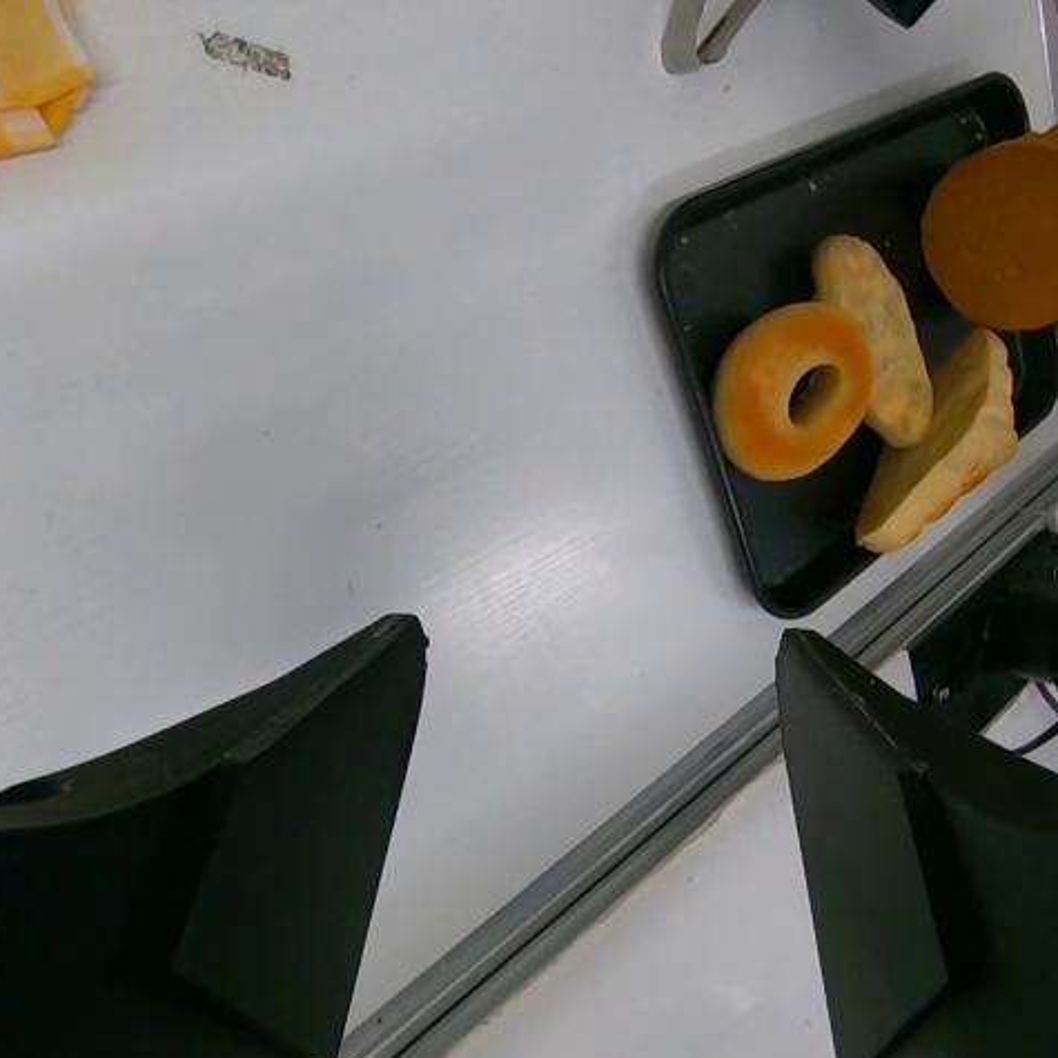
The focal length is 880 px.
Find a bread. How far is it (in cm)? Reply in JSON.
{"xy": [921, 479], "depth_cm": 51.3}
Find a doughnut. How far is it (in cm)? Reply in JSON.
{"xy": [796, 377], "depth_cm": 45.1}
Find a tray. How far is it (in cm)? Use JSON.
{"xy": [736, 243], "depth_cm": 47.1}
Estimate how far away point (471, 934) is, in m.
0.431
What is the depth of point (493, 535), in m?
0.407
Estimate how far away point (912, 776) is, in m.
0.080
